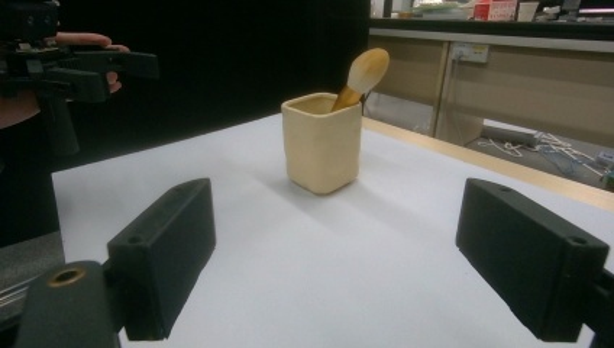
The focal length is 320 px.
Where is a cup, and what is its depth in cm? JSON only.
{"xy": [320, 131], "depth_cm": 36.1}
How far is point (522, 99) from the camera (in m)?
1.429
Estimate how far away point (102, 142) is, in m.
0.697
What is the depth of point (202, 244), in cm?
9.4
